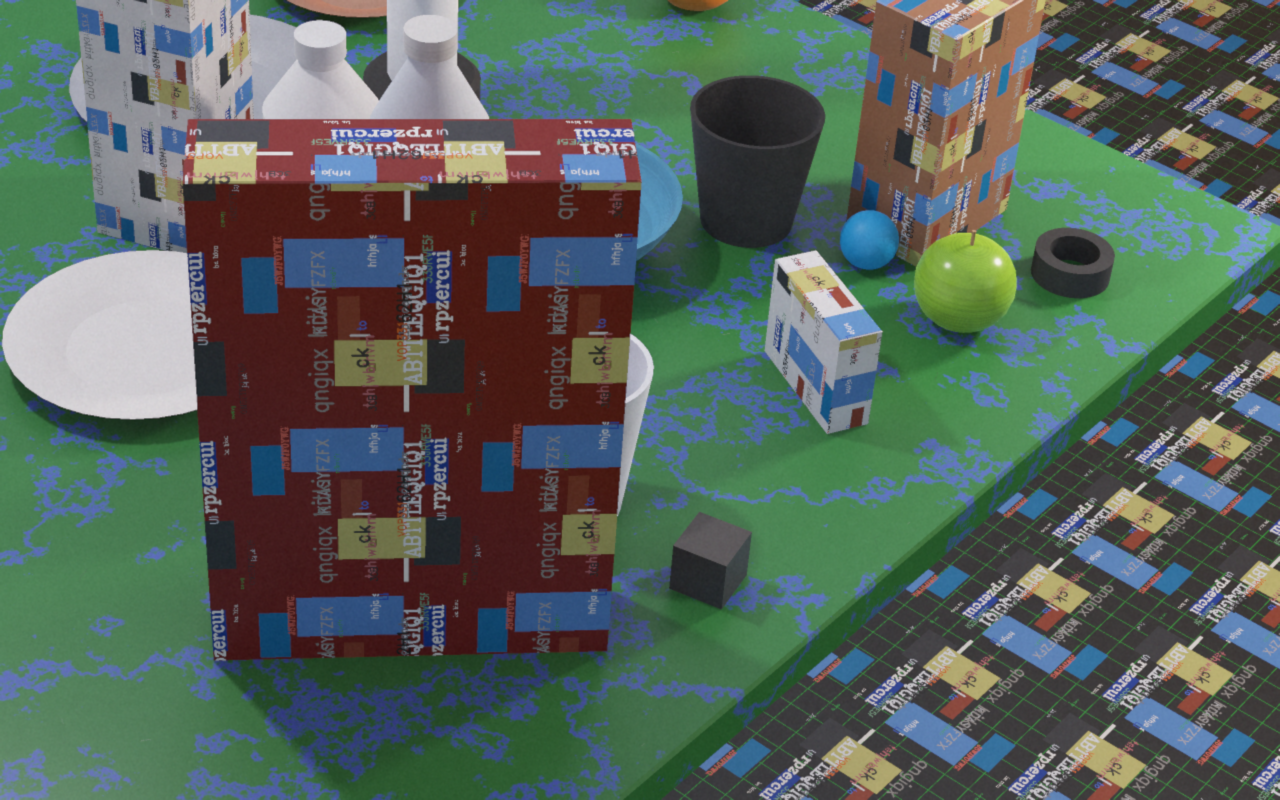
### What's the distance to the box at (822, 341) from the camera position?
approximately 1.44 meters

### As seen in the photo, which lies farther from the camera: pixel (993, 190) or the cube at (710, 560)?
pixel (993, 190)

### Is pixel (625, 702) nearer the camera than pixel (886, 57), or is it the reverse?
pixel (625, 702)

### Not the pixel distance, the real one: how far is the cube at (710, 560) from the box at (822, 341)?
approximately 0.18 meters

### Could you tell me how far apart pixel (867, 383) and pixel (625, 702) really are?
approximately 0.27 meters

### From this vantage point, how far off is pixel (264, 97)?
approximately 1.70 meters

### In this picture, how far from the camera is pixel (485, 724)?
approximately 1.27 meters

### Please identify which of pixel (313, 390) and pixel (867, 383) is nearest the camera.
pixel (313, 390)

